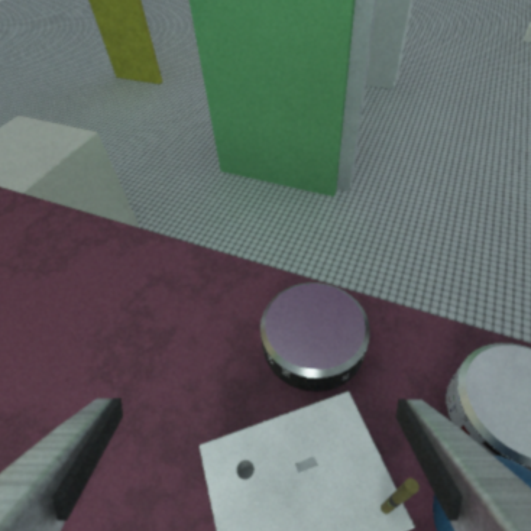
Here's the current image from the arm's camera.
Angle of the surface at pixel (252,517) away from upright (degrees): 90°
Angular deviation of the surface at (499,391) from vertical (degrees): 90°
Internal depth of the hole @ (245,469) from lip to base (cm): 1.7 centimeters
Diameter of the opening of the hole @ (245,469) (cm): 1.1 centimeters
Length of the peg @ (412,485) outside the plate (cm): 6.2 centimeters
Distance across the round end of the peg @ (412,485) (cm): 0.6 centimeters
